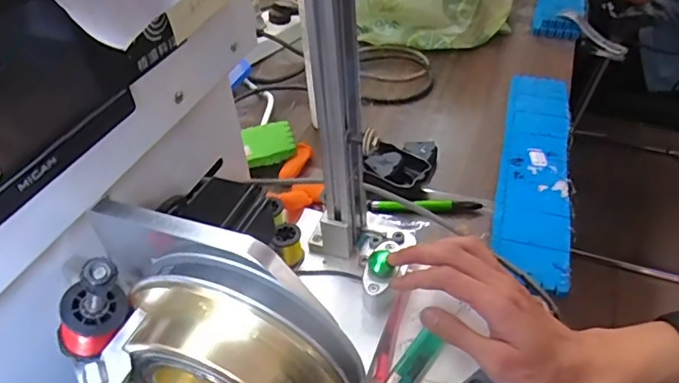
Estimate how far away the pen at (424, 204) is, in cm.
53.6
